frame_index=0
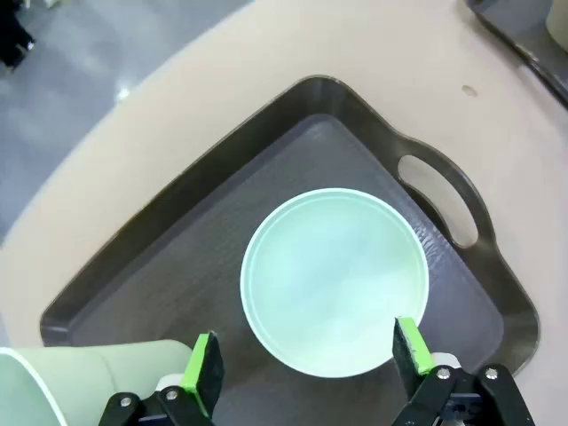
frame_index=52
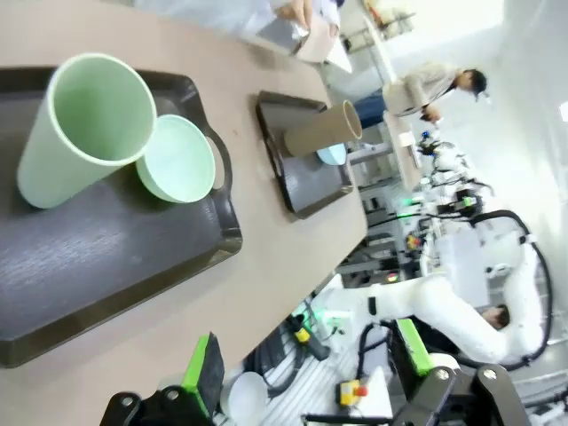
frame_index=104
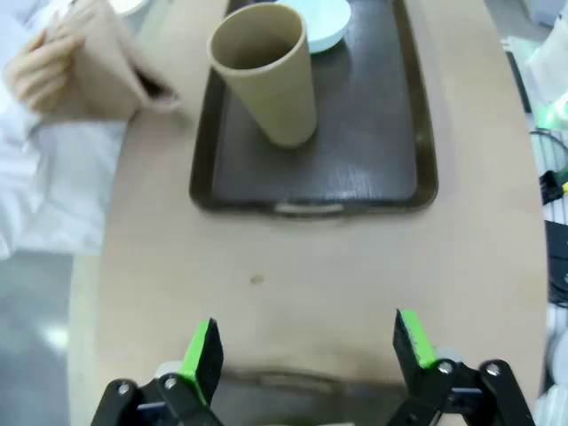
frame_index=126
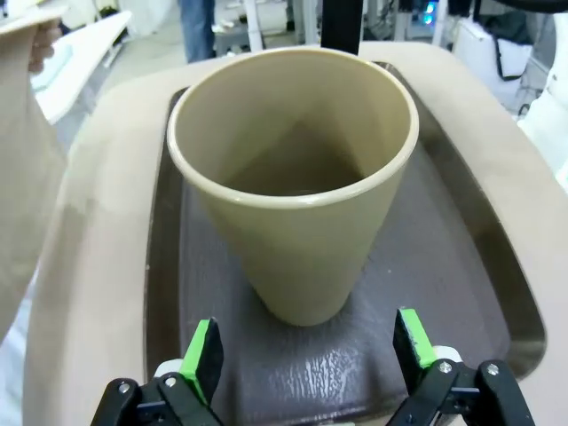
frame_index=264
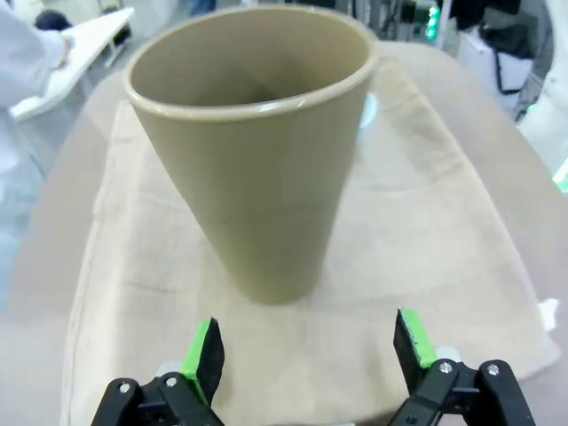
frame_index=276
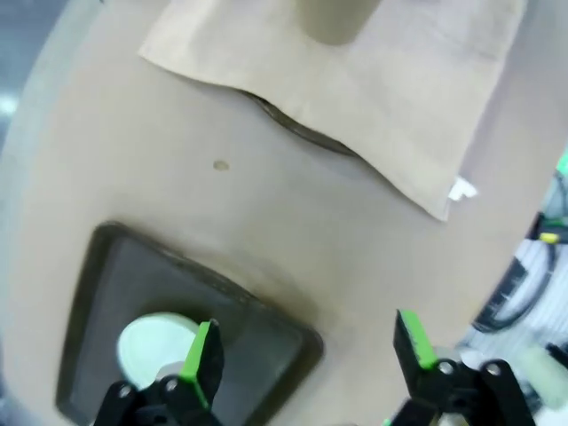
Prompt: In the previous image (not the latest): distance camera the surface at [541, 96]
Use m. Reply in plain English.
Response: That's 0.410 m.

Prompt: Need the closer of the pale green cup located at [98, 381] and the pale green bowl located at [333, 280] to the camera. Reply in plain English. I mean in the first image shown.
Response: The nearer one is the pale green cup.

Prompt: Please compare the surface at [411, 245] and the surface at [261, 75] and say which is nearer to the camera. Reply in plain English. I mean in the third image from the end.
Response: The surface at [261, 75] is nearer.

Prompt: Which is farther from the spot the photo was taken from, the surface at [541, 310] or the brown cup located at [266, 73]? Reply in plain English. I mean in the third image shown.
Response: The surface at [541, 310] is more distant.

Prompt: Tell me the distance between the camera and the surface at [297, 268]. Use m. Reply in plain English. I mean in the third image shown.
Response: 0.357 m.

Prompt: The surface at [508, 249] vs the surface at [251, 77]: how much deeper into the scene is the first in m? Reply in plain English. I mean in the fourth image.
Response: My estimate is 0.090 m.

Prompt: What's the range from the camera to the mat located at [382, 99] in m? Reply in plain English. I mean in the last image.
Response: Close to 0.293 m.

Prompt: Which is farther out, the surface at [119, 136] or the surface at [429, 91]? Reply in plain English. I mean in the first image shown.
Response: The surface at [119, 136].

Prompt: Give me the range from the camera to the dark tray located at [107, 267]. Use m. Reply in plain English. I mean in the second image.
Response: It's roughly 0.318 m from the lens.

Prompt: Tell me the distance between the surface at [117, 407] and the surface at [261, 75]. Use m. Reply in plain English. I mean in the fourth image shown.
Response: About 0.135 m apart.

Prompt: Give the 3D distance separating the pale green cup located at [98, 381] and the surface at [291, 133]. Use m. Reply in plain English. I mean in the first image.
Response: roughly 0.230 m

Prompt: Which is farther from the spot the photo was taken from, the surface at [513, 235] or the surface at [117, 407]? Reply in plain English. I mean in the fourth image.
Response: That's the surface at [513, 235].

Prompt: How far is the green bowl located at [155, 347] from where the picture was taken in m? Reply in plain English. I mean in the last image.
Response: Approximately 0.301 m.

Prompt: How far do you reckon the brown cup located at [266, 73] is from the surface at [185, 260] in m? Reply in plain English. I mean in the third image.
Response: Looks like 0.248 m.

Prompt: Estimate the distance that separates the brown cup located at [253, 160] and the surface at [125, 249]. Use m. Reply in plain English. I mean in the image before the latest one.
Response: The distance is about 0.184 m.

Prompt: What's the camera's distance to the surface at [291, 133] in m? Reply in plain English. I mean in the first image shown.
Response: I'd say 0.268 m.

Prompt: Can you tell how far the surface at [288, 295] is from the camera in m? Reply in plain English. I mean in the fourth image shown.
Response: Approximately 0.152 m.

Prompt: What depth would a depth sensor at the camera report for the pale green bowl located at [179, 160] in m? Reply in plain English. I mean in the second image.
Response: Close to 0.411 m.

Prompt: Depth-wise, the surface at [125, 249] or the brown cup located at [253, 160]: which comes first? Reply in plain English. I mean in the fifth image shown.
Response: Should be the brown cup located at [253, 160].

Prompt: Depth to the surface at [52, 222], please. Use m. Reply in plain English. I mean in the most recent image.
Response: Around 0.334 m.

